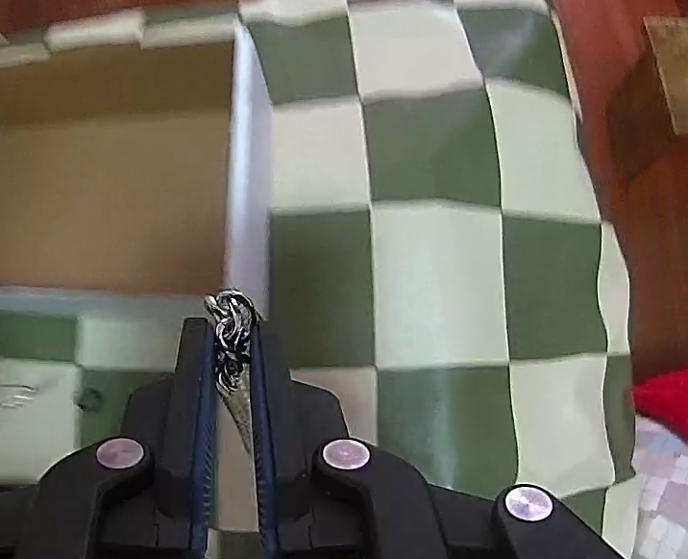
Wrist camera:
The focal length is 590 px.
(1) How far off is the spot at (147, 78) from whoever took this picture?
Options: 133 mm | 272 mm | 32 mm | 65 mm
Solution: 272 mm
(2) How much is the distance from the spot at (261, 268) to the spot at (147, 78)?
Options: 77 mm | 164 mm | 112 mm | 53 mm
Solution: 112 mm
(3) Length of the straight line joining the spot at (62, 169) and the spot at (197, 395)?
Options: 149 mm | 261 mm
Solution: 261 mm
